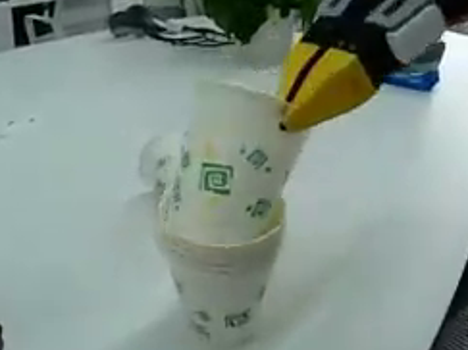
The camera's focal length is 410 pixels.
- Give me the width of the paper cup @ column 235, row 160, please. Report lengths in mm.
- Approx. 57 mm
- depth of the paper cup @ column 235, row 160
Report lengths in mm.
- Approx. 202 mm
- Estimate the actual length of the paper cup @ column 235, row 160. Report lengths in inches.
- Approx. 3.2 in
